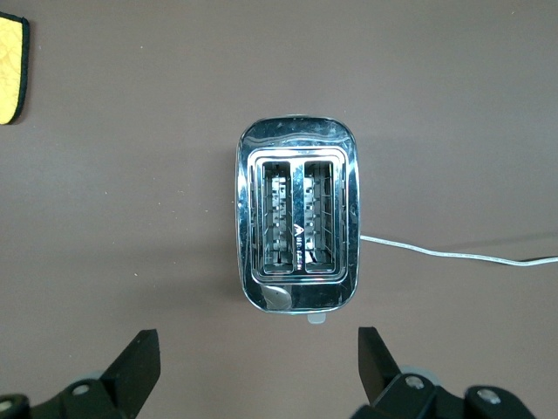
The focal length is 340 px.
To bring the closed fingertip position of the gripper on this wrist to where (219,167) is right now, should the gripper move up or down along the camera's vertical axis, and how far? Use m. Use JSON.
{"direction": "up", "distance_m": 0.136}

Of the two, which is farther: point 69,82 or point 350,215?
point 69,82

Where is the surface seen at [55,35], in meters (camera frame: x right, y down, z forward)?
(-0.394, -0.306, 0.583)

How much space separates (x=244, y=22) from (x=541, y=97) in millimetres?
534

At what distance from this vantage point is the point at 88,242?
1.955 feet

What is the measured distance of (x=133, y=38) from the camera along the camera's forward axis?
1.911 feet

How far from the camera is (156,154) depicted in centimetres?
59.1

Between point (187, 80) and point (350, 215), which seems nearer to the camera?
point (350, 215)

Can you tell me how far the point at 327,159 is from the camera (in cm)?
41.3

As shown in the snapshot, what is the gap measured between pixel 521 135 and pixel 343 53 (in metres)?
0.34

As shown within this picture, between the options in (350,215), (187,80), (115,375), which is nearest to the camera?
(115,375)

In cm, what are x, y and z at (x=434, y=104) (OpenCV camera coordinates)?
(26.8, -18.6, 58.5)

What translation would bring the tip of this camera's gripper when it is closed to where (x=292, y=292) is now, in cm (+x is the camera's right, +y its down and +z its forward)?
(2.5, 4.2, 25.7)

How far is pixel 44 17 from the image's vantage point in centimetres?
58.2

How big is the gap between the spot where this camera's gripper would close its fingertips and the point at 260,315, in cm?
45.9

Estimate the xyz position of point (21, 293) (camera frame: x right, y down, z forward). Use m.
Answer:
(-0.466, 0.149, 0.599)

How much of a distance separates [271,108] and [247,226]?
260 millimetres

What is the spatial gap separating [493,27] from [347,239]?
1.575 ft

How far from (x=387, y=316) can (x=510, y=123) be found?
403 millimetres

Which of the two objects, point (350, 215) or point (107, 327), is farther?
point (107, 327)

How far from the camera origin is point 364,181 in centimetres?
59.1

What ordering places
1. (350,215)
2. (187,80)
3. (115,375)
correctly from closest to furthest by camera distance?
(115,375)
(350,215)
(187,80)

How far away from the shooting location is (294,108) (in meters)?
0.59

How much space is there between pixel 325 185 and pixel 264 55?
28.0 centimetres

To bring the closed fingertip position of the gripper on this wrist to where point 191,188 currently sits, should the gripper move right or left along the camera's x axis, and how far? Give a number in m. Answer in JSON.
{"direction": "left", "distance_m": 0.147}

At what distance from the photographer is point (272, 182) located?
0.46 meters

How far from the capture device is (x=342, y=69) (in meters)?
0.58
